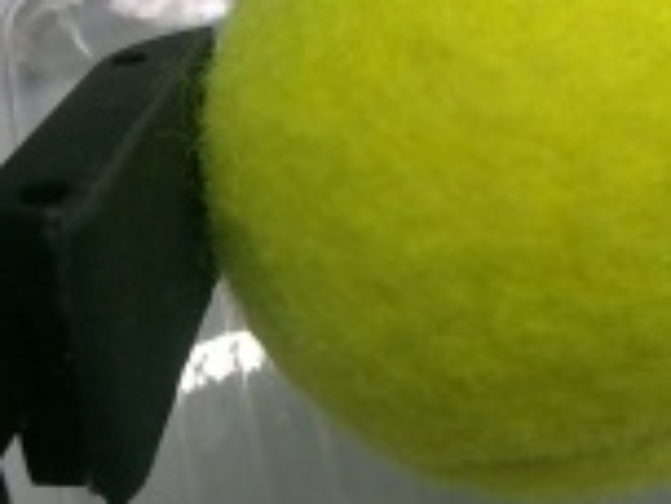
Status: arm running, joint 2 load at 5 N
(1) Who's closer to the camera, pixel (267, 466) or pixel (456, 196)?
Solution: pixel (456, 196)
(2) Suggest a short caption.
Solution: Close-up of a fuzzy ball beside a gripper
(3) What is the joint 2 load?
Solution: 5 N
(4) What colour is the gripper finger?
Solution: Black
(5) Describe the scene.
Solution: A fuzzy yellow-green tennis ball fills much of the view, cut off by the right edge. A dark gripper finger with small holes sits against its left side. Behind them is a blurry grey surface with bright white reflections.
